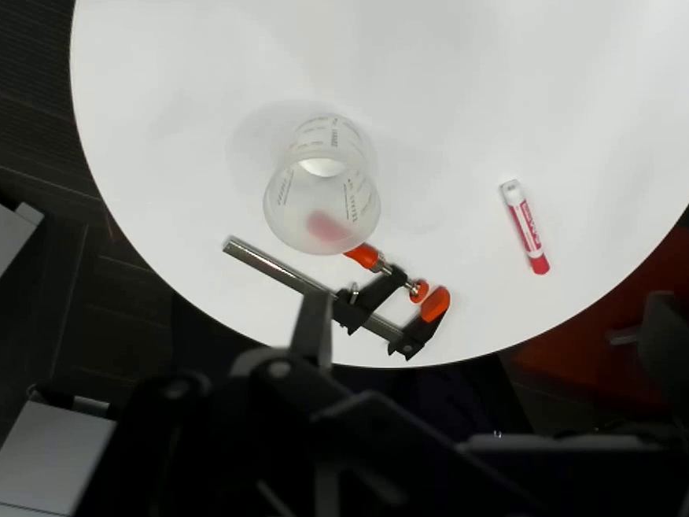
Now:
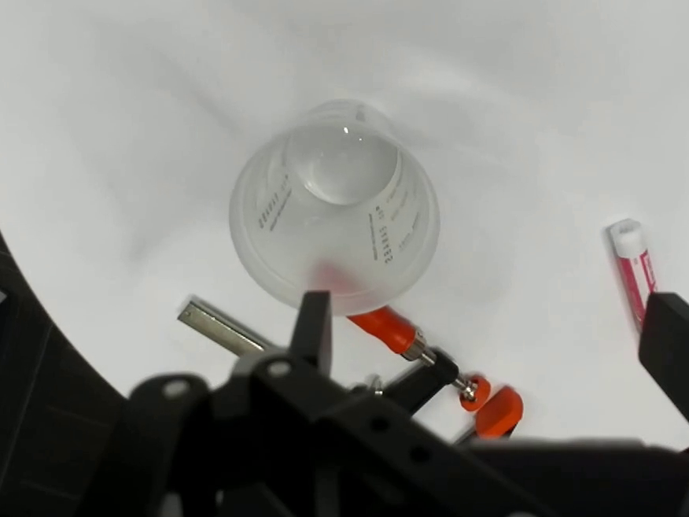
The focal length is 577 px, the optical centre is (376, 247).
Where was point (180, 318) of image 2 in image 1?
[224, 250]
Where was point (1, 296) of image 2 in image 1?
[40, 215]
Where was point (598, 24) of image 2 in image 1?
[486, 62]
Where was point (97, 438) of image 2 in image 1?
[131, 329]
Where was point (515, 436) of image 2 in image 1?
[448, 317]
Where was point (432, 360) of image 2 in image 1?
[389, 272]
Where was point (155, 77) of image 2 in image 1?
[202, 103]
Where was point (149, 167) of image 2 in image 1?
[200, 157]
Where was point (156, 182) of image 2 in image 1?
[205, 166]
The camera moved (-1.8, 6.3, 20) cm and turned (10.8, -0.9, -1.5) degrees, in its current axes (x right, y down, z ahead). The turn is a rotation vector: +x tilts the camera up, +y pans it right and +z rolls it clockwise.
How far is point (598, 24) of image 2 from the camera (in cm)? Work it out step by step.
In image 1: (486, 62)
Lens distortion: small
With the camera's turn undone = (486, 62) rotated by (-10.8, 0.9, 1.5) degrees = (494, 179)
Disparity in y = 179 - 24 = 155 px
Pixels from centre = 179 - 247 = -68 px
Depth = (focal length * move down - pixels from centre * move ahead) / disparity = (577 * 6.3 - (-68) * 20) / 155 = (3635.1 - (-1360)) / 155 = 4995.1 / 155 = 32.2 cm
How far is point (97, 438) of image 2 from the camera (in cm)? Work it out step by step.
In image 1: (131, 329)
Lens distortion: small
With the camera's turn undone = (131, 329) rotated by (-10.8, 0.9, 1.5) degrees = (127, 437)
Disparity in x = 127 - 97 = 30 px
Pixels from centre = 127 - 376 = -249 px
Depth = (focal length * move right - pixels from centre * move ahead) / disparity = (577 * (-1.8) - (-249) * 20) / 30 = (-1038.6 - (-4980)) / 30 = 3941.4 / 30 = 131.4 cm
